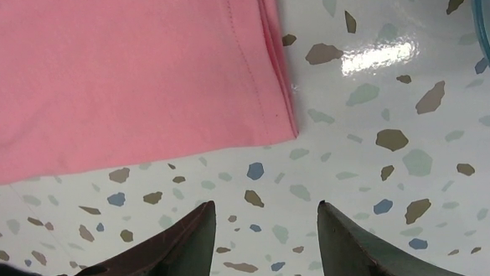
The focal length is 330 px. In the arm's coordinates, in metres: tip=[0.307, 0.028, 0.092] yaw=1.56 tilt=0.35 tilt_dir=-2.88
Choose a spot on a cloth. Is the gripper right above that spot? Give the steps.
Cloth: at (129, 64)
Going straight down, the gripper lands at: (278, 134)
Offset right in the image ≈ -0.094 m
Offset up in the image ≈ 0.044 m
Image right, in the arm's axes = (cos(yaw), sin(yaw)) = (cos(1.56), sin(1.56)) = (0.011, 1.000)
Image up, in the arm's axes = (-sin(yaw), cos(yaw)) = (-1.000, 0.011)
Move = offset right × image right + offset up × image up = -0.094 × (0.011, 1.000) + 0.044 × (-1.000, 0.011) = (-0.045, -0.094) m
Target = tip + move = (0.307, 0.028) + (-0.045, -0.094) = (0.262, -0.066) m
Length of the move = √((-0.045)² + (-0.094)²) = 0.104 m
Lined up (within 0.02 m)? 0.104 ≥ 0.02, so no
